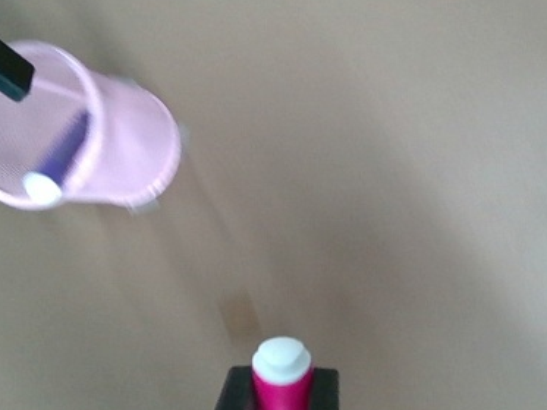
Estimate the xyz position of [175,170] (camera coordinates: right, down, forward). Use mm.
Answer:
(-67, -24, 400)

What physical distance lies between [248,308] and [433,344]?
0.122 metres

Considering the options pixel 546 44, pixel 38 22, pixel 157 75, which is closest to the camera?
pixel 546 44

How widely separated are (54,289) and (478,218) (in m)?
0.301

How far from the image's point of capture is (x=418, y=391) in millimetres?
350

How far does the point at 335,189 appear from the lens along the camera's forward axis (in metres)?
0.367

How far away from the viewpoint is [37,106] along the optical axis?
0.359 meters

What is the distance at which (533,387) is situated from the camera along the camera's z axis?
330 millimetres

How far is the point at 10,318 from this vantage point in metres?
0.437

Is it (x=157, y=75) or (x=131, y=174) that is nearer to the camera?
(x=131, y=174)

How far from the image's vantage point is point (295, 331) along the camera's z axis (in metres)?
0.374

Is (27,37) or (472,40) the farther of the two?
(27,37)

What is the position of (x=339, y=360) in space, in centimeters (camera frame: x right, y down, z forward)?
(4.3, 10.1, 36.5)

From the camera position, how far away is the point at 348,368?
36.3cm

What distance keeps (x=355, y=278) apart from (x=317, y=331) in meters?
0.043

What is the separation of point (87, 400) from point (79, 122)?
20.1 cm

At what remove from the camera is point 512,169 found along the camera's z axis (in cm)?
33.4

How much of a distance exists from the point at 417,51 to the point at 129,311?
263 mm

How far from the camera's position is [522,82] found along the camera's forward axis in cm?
33.3

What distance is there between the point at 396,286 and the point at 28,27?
1.076 ft

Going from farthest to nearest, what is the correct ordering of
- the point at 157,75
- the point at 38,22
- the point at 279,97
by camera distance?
the point at 38,22 → the point at 157,75 → the point at 279,97

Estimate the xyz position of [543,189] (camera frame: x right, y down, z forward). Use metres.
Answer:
(0.163, -0.009, 0.329)
